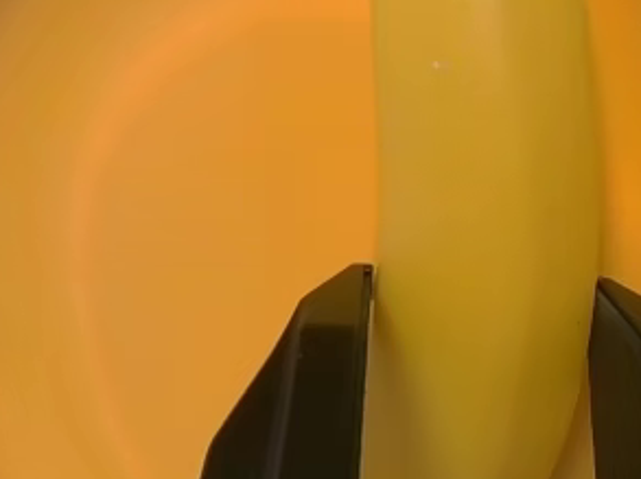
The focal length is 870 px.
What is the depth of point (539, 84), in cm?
11.1
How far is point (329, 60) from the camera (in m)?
0.148
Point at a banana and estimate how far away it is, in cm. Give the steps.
Location: (475, 147)
Opposite edges: (378, 214), (605, 219)
Apparent span = sqrt((605 - 378)**2 + (219 - 214)**2) = 227 px
True span ~ 3.1 cm
Distance = focal length * true span / apparent span = 870 * 3.1 / 227 = 11.9 cm
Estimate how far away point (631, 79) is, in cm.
12.8
